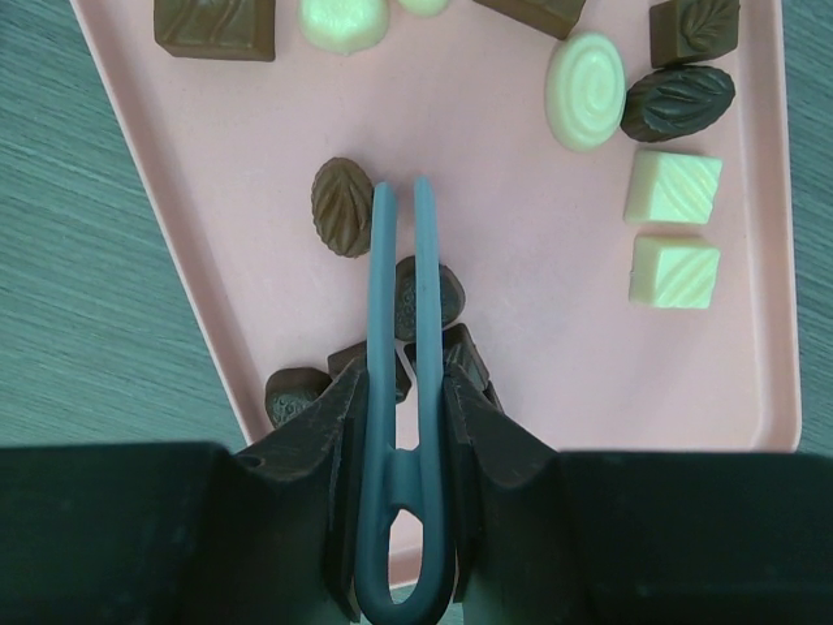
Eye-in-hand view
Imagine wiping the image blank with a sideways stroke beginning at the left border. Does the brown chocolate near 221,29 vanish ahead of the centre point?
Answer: yes
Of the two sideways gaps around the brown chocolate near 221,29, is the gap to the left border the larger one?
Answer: no
